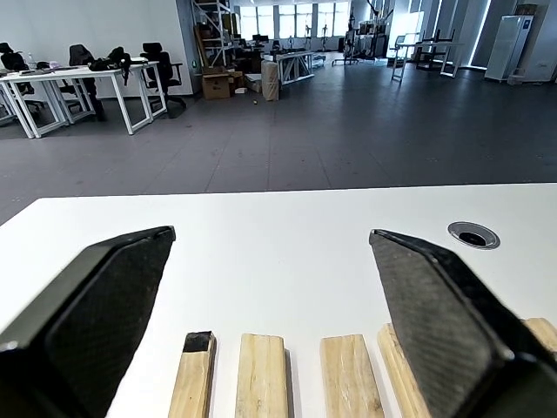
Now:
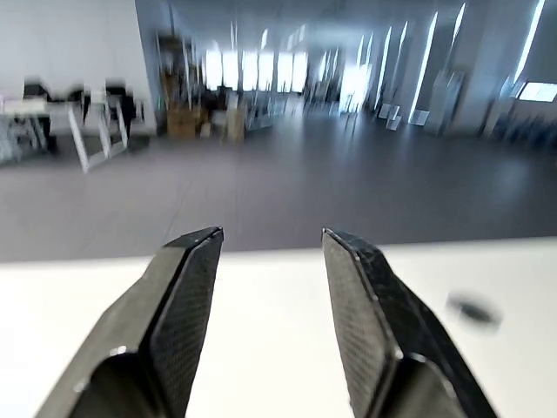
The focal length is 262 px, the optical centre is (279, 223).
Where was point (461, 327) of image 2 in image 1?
[457, 246]
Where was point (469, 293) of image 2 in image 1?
[475, 220]
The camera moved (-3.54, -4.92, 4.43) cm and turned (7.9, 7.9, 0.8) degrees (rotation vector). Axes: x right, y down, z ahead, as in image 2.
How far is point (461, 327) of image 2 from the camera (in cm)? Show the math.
Same point in image 1: (457, 246)
Lens distortion: small
With the camera's turn undone = (457, 246) rotated by (-7.9, -7.9, -0.8) degrees = (412, 278)
Disparity in x = 412 - 461 = -49 px
Pixels from centre = 412 - 279 = 133 px
Depth = (focal length · move right - pixels from centre · move ahead) / disparity = (262 · (-3.54) - 133 · 4.43) / (-49) = (-927.48 - 589.19) / (-49) = -1516.67 / (-49) = 31.0 cm
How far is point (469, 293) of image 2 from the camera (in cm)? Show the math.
Same point in image 1: (475, 220)
Lens distortion: small
With the camera's turn undone = (475, 220) rotated by (-7.9, -7.9, -0.8) degrees = (425, 253)
Disparity in x = 425 - 469 = -44 px
Pixels from centre = 425 - 279 = 146 px
Depth = (focal length · move right - pixels from centre · move ahead) / disparity = (262 · (-3.54) - 146 · 4.43) / (-44) = (-927.48 - 646.78) / (-44) = -1574.26 / (-44) = 35.8 cm
